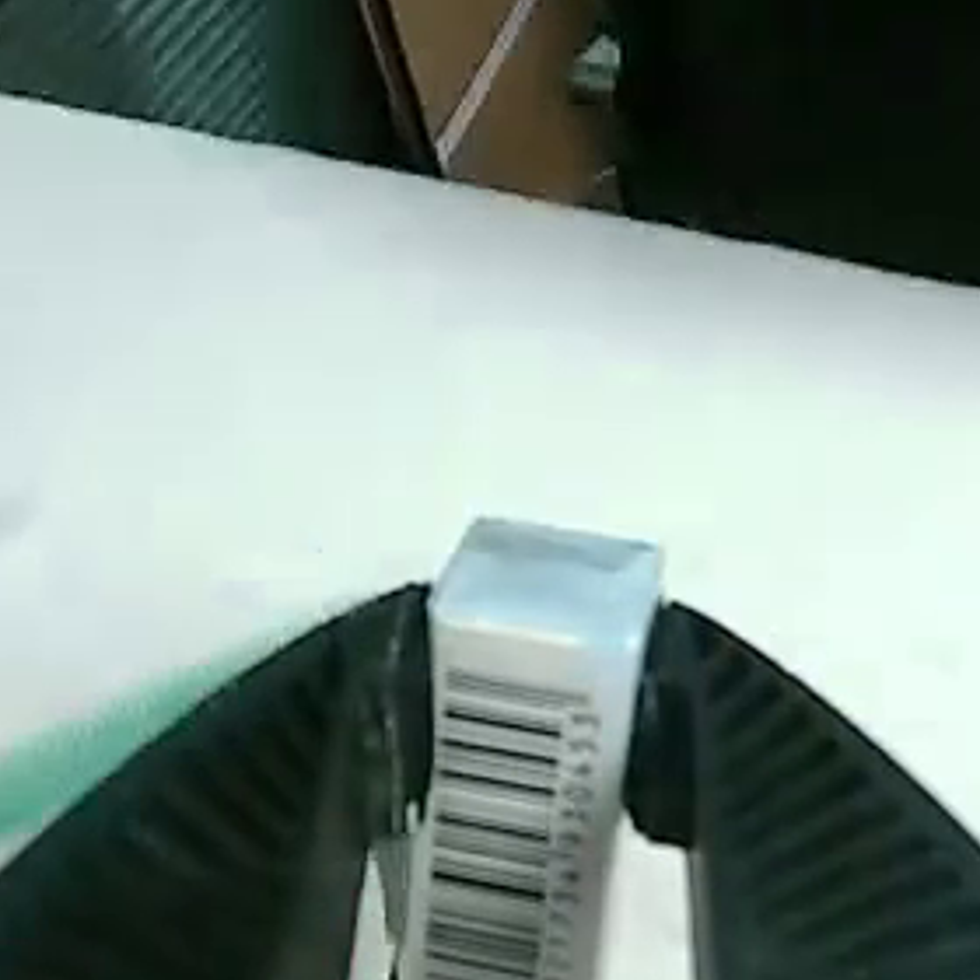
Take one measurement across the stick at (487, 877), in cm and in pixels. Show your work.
Actual span ≈ 1.7 cm
Edge pixels: (411, 866), (608, 895)
Apparent span = sqrt((608 - 411)^2 + (895 - 866)^2) = 199 px
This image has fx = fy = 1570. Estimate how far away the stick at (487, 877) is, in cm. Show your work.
Distance = focal length * actual span / apparent span = 1570 * 1.7 / 199 = 13.4 cm
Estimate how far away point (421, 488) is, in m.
0.540
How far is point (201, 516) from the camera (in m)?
0.538
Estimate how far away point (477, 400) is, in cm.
56.7
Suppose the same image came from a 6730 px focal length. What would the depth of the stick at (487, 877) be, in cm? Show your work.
Distance = focal length * actual span / apparent span = 6730 * 1.7 / 199 = 57.5 cm
